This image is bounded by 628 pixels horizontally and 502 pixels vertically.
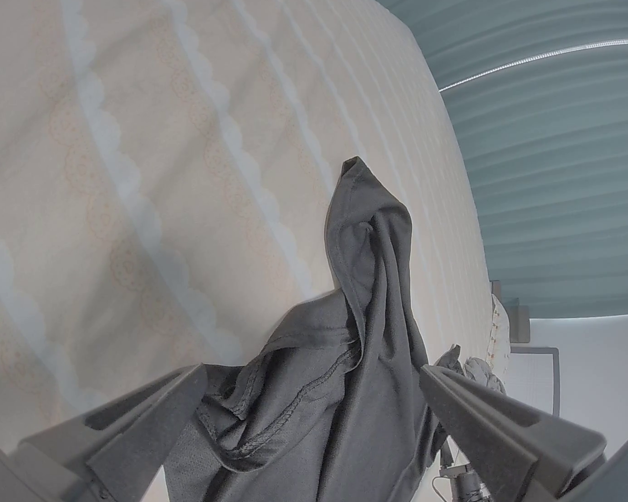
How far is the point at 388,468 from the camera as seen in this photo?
23.8cm

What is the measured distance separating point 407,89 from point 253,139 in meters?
0.50

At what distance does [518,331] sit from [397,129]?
179.7cm

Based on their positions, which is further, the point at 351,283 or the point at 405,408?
the point at 405,408

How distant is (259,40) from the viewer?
0.551ft

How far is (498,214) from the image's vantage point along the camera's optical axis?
1217 mm

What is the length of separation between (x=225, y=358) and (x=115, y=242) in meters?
0.09

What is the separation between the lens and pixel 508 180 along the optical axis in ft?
3.57

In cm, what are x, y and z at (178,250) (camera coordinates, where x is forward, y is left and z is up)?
(11.6, 7.3, 0.1)

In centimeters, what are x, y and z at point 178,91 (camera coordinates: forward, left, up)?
(11.9, 8.5, 10.1)

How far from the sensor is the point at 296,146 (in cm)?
18.7

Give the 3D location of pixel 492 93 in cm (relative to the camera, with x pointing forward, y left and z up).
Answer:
(90.5, -93.1, 82.3)

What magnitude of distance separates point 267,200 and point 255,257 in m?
0.04

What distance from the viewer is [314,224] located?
0.19 m

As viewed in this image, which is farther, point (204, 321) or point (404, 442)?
point (404, 442)

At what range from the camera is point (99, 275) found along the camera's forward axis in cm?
8.7

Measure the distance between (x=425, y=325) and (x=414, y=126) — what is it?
39.0 centimetres

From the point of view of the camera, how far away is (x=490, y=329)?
1.05 meters

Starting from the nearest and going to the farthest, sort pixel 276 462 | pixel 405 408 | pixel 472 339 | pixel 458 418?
pixel 458 418 → pixel 276 462 → pixel 405 408 → pixel 472 339

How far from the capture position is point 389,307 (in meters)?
0.23

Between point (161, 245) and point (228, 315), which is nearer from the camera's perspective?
point (161, 245)

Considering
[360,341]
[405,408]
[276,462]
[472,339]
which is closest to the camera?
[276,462]
